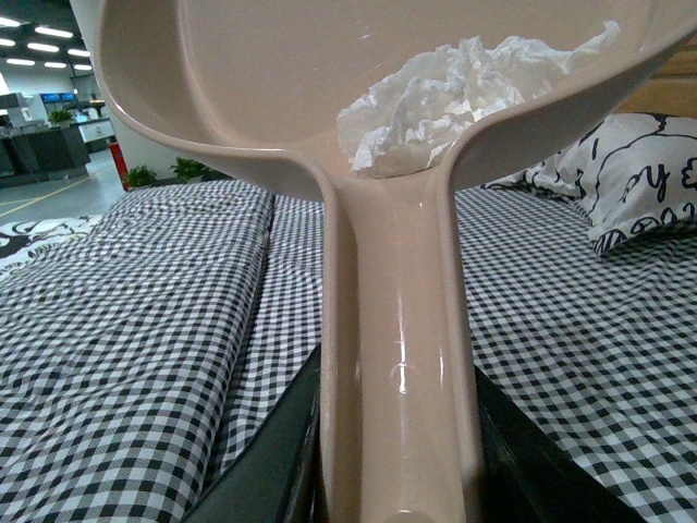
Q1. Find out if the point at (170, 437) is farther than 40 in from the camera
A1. no

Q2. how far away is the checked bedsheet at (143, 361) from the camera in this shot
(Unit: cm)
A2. approximately 52.3 cm

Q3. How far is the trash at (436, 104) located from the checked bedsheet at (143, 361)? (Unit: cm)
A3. approximately 49.9 cm

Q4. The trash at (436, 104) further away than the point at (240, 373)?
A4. no

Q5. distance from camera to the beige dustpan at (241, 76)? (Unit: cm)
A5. approximately 19.8 cm

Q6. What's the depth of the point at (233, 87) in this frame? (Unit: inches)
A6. approximately 7.8 in

